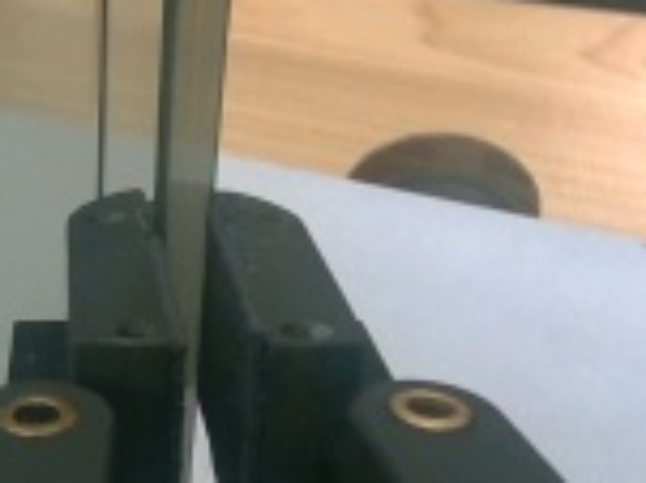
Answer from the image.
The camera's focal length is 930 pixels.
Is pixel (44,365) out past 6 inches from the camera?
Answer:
No.
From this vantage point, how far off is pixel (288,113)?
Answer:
~0.285 meters.
